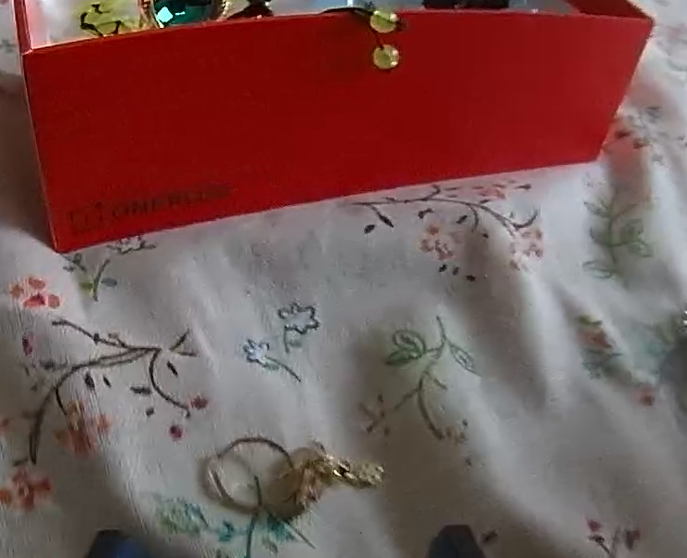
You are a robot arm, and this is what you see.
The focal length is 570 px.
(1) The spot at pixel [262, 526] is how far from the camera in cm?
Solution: 12.3 cm
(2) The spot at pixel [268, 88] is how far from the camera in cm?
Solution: 15.3 cm
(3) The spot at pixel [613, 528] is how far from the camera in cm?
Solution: 13.1 cm
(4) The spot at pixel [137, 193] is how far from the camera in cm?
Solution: 15.9 cm
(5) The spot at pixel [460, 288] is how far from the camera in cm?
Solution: 17.3 cm
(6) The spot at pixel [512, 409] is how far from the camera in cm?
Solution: 15.1 cm
